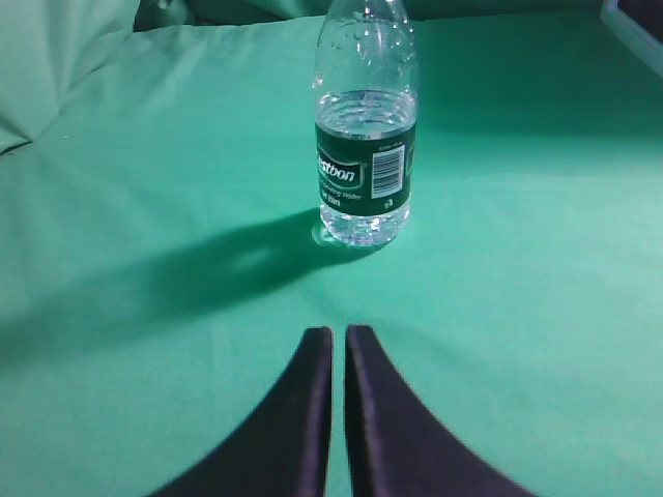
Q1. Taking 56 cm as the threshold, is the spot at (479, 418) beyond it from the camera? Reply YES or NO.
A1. NO.

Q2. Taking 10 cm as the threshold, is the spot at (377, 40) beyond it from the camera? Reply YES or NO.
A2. YES.

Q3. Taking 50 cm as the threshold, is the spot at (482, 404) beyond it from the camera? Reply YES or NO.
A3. NO.

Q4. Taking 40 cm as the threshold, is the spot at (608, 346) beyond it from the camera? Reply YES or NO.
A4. NO.

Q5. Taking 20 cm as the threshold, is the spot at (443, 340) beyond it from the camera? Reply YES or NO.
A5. YES.

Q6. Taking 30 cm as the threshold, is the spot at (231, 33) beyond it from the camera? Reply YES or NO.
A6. YES.

